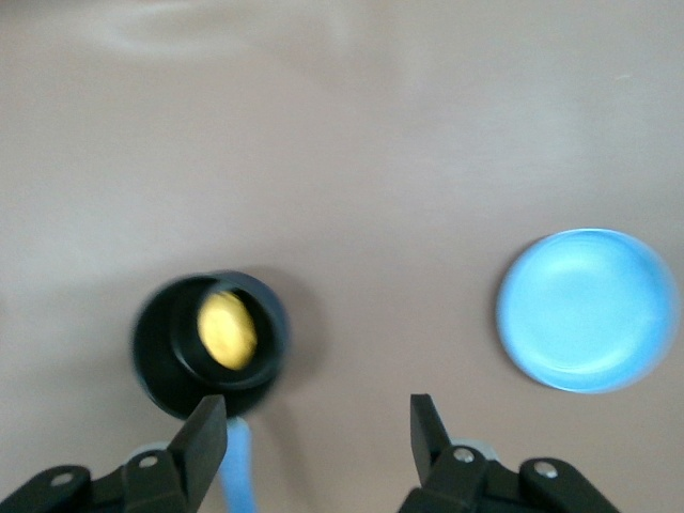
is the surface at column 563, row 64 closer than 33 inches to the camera Yes
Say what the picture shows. A gripper's view of a light surface holding a dark pot-like container with a yellow item in it and a bright blue plate.
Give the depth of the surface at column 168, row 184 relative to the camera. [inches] Around 20.6 inches
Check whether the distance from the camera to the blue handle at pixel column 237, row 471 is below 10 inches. No
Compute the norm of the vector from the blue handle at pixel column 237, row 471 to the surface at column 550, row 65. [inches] Around 25.1 inches
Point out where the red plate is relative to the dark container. The plate is blue, not red; it's to the right.
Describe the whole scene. A dark, round container with a yellow object inside and a blue handle sits on the left of a plain, light greyish-beige surface. A round, light blue plate lies to the right. The black fingers of a gripper reach in from the bottom edge.
